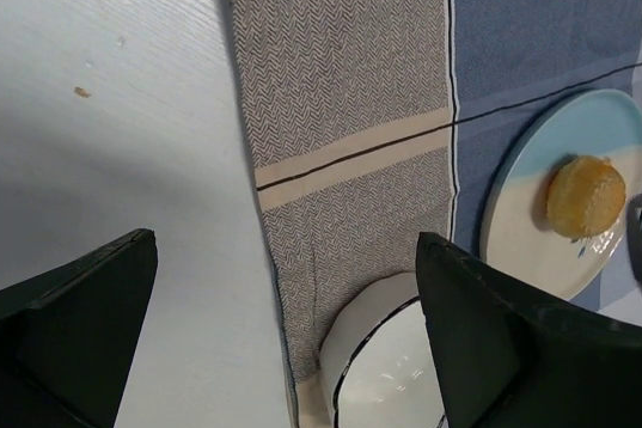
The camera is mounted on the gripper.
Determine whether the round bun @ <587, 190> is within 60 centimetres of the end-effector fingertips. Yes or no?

yes

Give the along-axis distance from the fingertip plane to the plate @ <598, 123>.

21.2 centimetres

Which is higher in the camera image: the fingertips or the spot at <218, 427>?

the fingertips

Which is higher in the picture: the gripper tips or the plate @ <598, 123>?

the plate @ <598, 123>

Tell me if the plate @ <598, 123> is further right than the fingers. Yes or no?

yes

